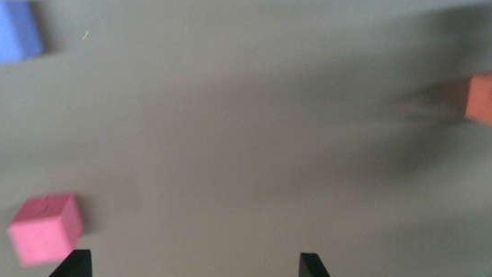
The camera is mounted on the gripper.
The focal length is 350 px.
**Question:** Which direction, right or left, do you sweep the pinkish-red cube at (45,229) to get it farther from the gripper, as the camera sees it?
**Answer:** Left.

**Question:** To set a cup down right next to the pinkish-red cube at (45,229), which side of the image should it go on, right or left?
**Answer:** Left.

